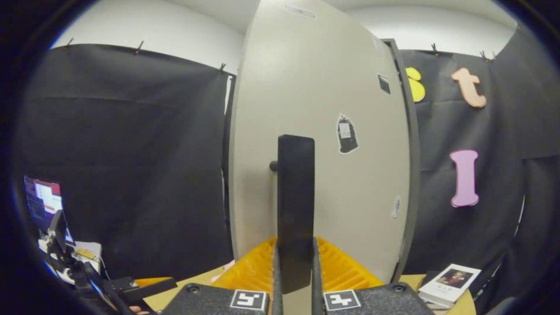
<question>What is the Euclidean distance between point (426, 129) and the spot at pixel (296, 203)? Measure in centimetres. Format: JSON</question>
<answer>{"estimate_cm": 85.1}</answer>
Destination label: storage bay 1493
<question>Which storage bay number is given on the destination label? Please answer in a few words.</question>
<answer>Storage bay 1493</answer>
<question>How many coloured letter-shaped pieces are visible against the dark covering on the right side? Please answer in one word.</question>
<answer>Three</answer>
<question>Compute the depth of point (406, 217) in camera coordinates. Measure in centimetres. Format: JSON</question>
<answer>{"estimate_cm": 29.2}</answer>
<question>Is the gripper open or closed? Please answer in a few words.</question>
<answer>Mostly closed</answer>
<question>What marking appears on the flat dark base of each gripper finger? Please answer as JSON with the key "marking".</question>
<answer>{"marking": "black-and-white square marker"}</answer>
